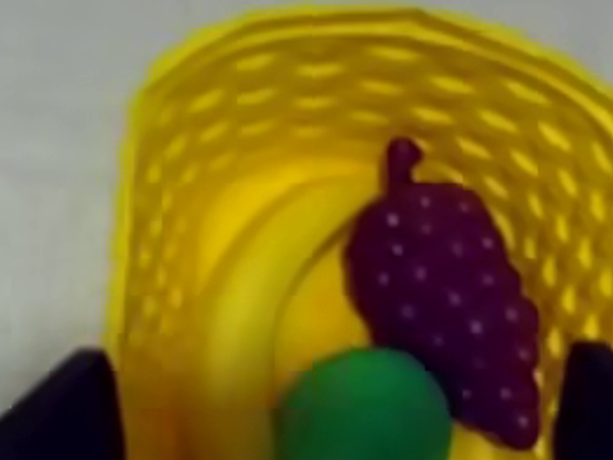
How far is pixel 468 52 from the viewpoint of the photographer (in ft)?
1.035

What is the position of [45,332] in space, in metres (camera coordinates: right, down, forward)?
(-0.105, 0.042, 0.356)

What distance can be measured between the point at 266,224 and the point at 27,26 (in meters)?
0.150

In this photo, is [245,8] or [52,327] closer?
[52,327]

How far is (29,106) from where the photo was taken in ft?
1.275

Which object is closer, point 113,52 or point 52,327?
point 52,327

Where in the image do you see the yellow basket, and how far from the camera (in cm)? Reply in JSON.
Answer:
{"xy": [264, 50], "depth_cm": 30.0}

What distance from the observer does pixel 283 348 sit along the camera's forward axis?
0.363 m

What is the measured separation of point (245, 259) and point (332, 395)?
7.5 centimetres

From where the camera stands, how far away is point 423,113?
0.344m

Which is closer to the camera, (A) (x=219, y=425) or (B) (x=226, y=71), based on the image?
(B) (x=226, y=71)

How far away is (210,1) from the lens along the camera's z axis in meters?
0.421

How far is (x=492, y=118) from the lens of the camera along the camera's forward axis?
1.099ft

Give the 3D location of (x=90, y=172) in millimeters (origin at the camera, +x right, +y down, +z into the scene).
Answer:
(-92, -24, 383)

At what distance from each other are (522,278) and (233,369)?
0.118 m

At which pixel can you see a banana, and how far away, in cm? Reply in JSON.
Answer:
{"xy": [240, 320], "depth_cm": 35.3}

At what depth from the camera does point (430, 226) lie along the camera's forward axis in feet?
1.126

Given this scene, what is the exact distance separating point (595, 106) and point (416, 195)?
0.078 m

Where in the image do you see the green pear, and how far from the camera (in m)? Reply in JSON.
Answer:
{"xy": [360, 440], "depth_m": 0.300}

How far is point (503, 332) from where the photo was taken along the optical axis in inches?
13.27
